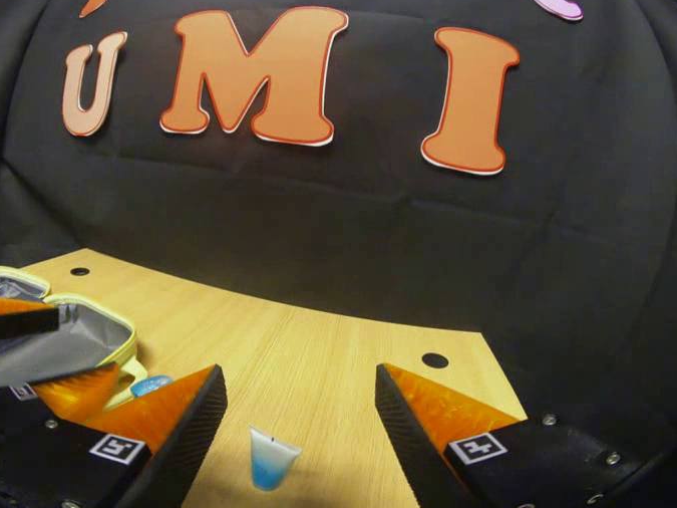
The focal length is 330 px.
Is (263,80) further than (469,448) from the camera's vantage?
Yes

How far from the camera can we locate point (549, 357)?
65.7 cm

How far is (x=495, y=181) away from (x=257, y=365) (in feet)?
1.776

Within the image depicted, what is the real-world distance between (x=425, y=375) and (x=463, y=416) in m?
0.471

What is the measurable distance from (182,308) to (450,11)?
83.8cm

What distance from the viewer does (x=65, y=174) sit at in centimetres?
61.5

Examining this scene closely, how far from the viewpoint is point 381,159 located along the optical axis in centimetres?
53.0

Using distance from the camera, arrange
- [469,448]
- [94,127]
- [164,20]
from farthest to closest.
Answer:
[94,127]
[164,20]
[469,448]

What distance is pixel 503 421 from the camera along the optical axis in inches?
3.57

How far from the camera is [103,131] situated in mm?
558

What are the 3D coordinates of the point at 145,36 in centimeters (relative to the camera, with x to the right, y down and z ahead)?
(-41.8, -54.8, 46.8)

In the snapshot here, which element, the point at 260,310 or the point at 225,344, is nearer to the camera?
the point at 225,344

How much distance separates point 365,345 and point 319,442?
265 mm

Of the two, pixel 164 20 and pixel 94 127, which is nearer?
pixel 164 20

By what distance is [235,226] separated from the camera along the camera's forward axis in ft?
2.041

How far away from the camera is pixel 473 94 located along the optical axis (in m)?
0.463

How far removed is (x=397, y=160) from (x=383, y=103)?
0.113m

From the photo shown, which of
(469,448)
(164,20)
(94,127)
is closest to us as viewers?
(469,448)

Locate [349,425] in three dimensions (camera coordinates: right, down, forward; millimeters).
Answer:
(22, 269, 391)

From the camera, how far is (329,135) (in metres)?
0.518

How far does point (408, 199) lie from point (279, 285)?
1.084 feet

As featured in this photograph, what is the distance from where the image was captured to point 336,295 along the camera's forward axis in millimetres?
666

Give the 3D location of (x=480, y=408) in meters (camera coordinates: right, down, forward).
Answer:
(0.057, 0.069, 0.104)
